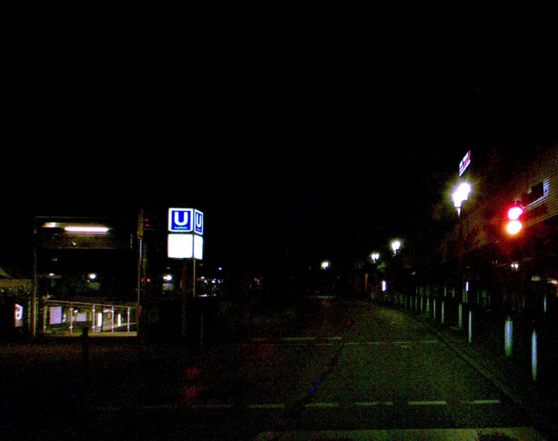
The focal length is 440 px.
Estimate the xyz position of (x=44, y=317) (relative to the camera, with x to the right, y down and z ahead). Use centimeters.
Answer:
(-809, 357, 1811)

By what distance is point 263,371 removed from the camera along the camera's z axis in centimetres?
807

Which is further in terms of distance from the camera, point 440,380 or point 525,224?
point 525,224

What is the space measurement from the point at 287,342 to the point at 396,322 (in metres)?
6.28

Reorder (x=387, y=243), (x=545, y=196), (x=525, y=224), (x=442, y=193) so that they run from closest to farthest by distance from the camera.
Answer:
(x=545, y=196), (x=525, y=224), (x=442, y=193), (x=387, y=243)

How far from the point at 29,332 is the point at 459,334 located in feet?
42.9

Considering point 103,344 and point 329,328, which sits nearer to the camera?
point 103,344

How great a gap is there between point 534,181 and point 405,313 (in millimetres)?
11728

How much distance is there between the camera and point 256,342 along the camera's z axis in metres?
12.6

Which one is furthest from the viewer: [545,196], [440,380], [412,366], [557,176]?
[545,196]

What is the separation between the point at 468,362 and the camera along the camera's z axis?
25.3 feet

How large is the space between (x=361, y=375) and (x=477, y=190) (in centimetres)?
1708

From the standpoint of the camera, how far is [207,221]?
18.0 meters

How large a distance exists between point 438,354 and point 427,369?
1625mm

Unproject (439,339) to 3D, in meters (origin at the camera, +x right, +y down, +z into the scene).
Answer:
(4.30, 3.10, 10.99)

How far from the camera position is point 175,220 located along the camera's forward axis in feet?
46.3

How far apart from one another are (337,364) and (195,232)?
7128 millimetres

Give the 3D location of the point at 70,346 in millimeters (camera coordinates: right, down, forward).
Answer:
(-5078, 3221, 12517)

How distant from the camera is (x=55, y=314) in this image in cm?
1555

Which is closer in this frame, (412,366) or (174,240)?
(412,366)

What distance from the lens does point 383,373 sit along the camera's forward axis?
7.25 metres

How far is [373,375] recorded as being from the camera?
23.4ft

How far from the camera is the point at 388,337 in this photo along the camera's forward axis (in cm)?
1236
